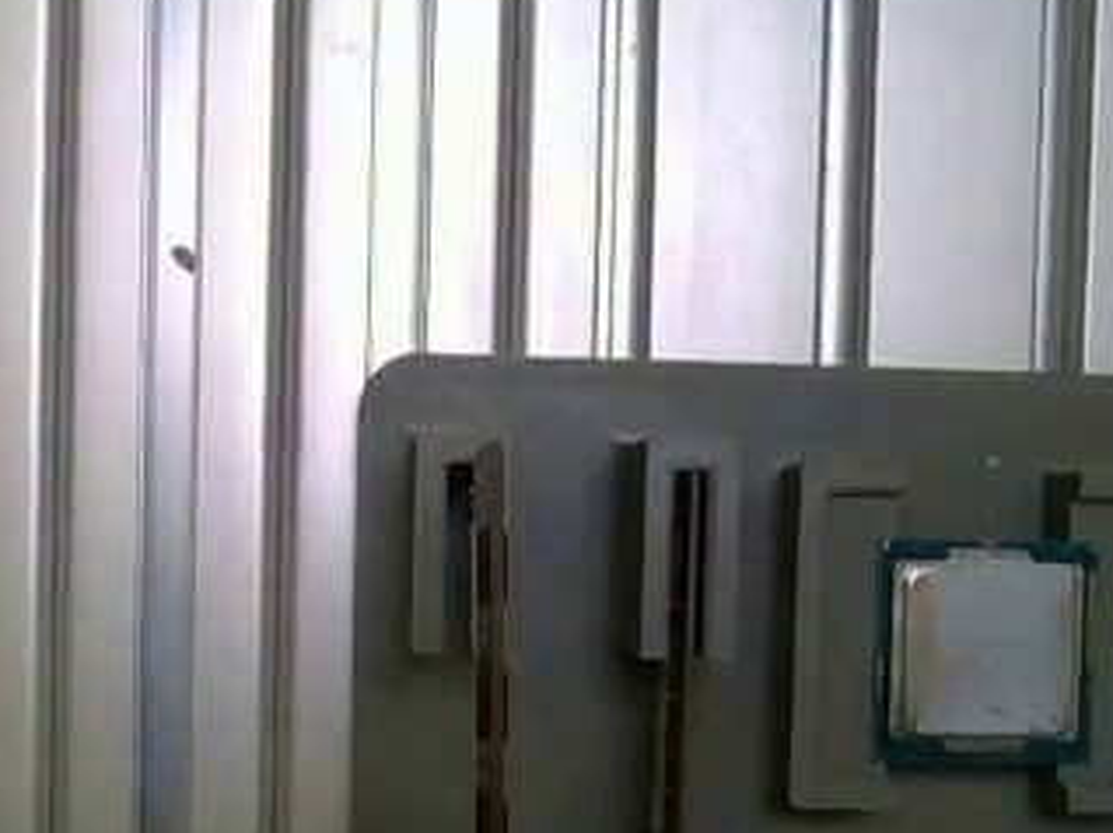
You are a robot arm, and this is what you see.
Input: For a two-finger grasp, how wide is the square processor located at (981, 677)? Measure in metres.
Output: roughly 0.034 metres
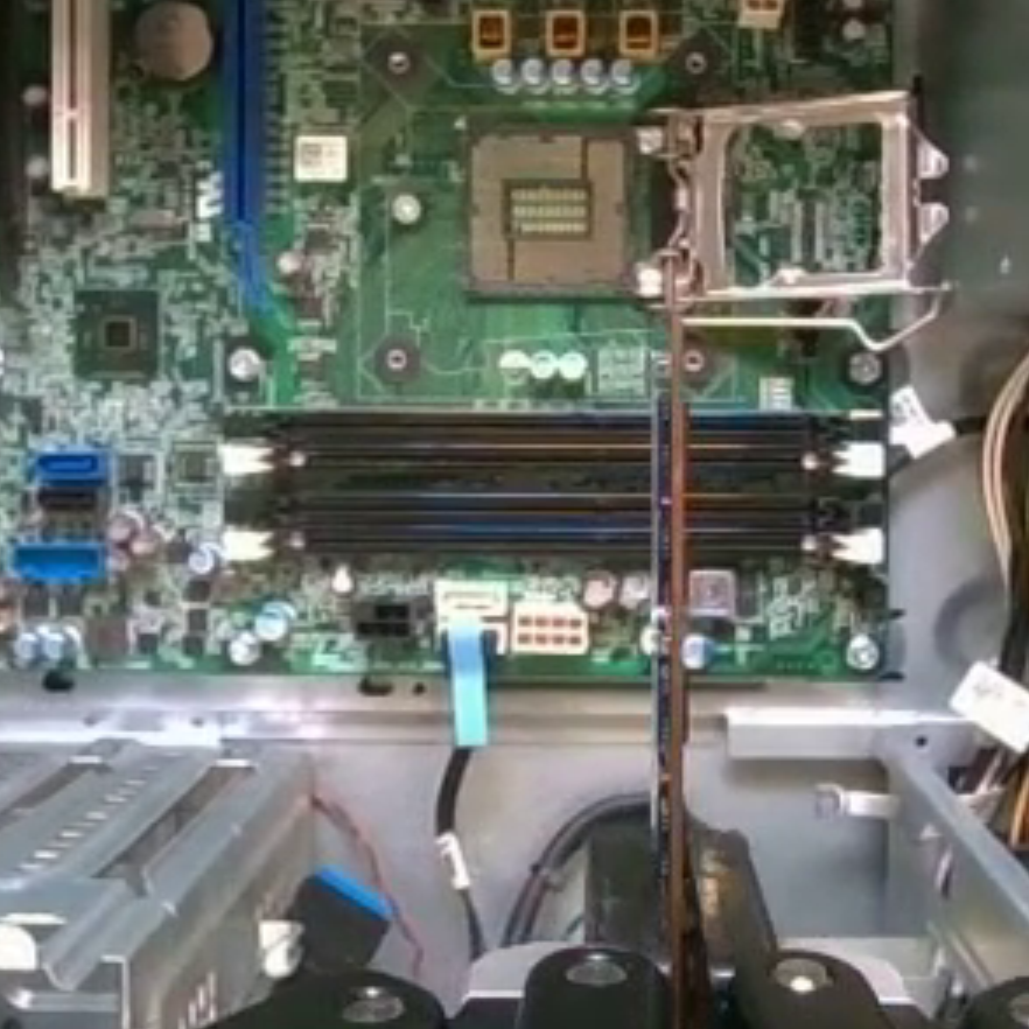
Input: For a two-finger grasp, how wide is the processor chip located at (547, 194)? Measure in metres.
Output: roughly 0.040 metres
